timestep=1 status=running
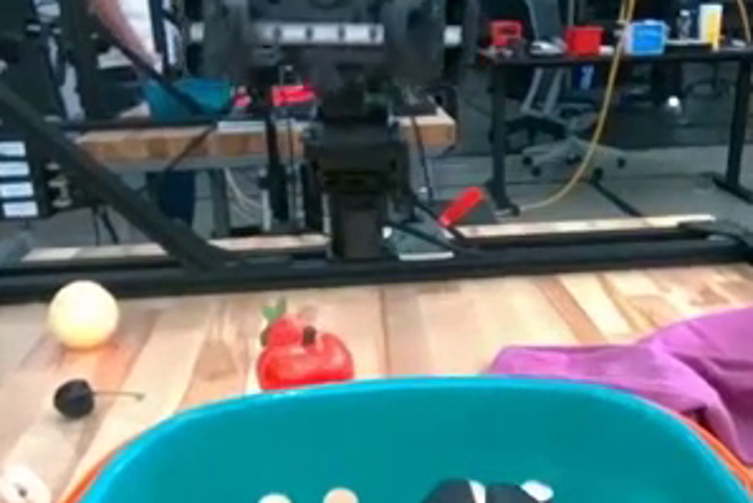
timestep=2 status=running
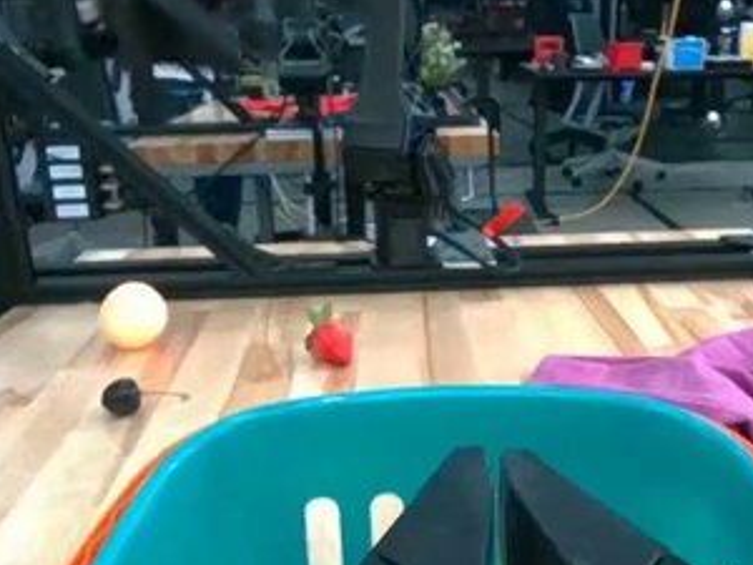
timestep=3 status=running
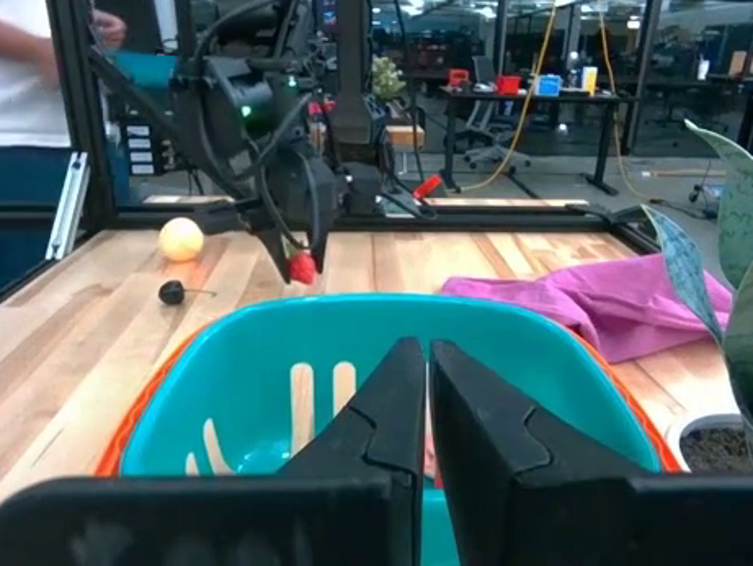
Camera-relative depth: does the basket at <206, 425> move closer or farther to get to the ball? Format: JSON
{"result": "farther"}
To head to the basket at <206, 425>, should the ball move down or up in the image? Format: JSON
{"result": "down"}
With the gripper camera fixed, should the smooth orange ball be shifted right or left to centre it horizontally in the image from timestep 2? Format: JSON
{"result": "right"}
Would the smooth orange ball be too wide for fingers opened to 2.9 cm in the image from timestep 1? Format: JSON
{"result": true}
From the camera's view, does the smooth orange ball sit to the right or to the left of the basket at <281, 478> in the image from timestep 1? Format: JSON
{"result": "left"}
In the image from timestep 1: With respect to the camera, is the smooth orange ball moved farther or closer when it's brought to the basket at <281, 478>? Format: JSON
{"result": "closer"}
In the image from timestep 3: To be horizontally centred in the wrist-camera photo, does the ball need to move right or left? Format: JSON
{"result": "right"}
